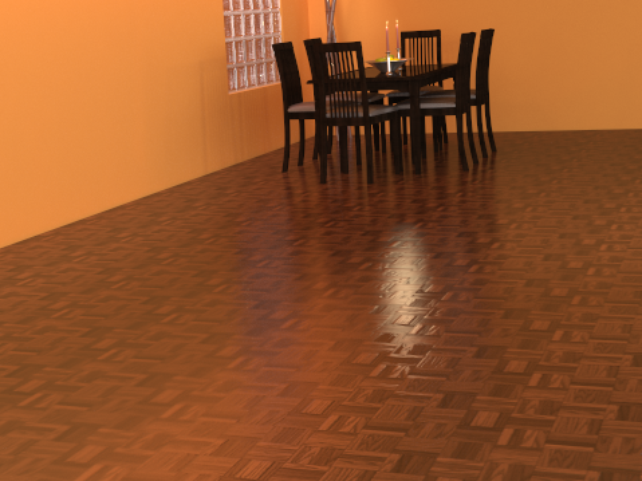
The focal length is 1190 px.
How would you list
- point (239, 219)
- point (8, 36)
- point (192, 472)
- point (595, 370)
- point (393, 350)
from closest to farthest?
point (192, 472), point (595, 370), point (393, 350), point (8, 36), point (239, 219)

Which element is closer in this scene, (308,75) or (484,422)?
(484,422)

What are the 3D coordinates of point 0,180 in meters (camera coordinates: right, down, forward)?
(-1.46, -0.27, 5.34)

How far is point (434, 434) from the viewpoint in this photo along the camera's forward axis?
2800mm

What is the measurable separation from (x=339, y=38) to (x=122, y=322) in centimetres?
563

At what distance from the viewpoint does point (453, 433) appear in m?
2.80

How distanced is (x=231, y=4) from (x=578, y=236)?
366cm

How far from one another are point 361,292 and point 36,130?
7.18 ft

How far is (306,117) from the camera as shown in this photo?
7257mm

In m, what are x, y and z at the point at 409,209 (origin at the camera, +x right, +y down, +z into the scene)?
(0.43, -0.15, 5.79)

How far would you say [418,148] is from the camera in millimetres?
6901

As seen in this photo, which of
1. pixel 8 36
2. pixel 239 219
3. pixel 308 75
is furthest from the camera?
pixel 308 75

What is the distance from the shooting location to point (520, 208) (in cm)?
567

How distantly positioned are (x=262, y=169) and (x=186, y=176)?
0.58 metres

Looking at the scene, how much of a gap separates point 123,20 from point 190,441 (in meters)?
4.03

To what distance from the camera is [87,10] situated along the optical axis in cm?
603

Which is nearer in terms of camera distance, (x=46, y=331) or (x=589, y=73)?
(x=46, y=331)

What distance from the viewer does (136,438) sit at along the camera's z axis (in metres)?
2.85

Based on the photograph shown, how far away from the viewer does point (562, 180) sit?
645cm

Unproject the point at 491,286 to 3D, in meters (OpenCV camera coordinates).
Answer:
(0.58, 0.15, 4.19)

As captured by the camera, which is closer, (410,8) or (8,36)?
(8,36)

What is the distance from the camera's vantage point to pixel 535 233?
5.05 metres

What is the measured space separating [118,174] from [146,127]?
425 mm
